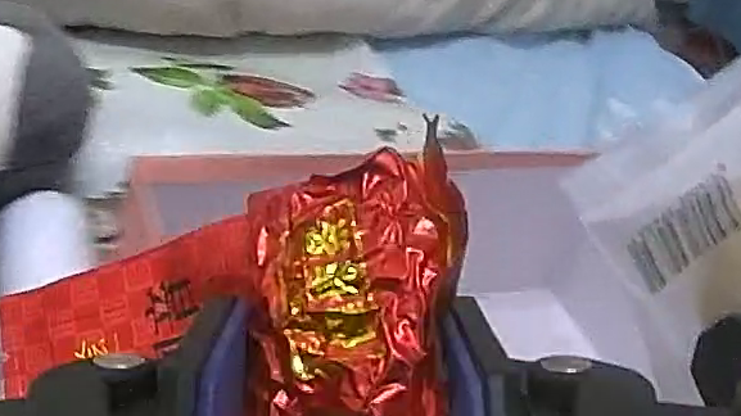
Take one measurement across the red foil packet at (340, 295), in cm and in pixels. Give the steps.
Actual span ≈ 3.0 cm
Opposite edges: (259, 298), (452, 293)
Span in the image = √((452 − 259)² + (298 − 293)²) = 193 px
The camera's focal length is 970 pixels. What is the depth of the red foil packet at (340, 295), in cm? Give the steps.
Distance = focal length × actual span / span in the image = 970 × 3.0 / 193 = 15.1 cm
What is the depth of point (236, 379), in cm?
13.0
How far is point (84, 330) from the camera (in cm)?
16.5
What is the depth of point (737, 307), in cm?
17.3
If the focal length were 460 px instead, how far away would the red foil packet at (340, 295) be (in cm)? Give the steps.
Distance = focal length × actual span / span in the image = 460 × 3.0 / 193 = 7.2 cm
